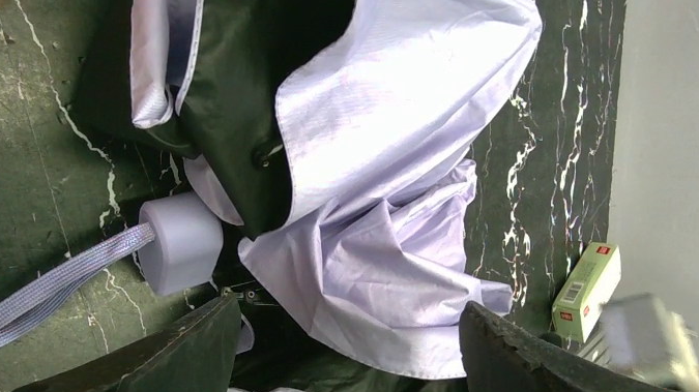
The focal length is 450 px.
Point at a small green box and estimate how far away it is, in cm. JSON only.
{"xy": [586, 292], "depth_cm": 49.3}
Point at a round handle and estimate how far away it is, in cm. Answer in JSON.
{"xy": [180, 246], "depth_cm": 16.5}
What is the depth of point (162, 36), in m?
0.124
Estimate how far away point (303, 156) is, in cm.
14.8
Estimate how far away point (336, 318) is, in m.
0.175
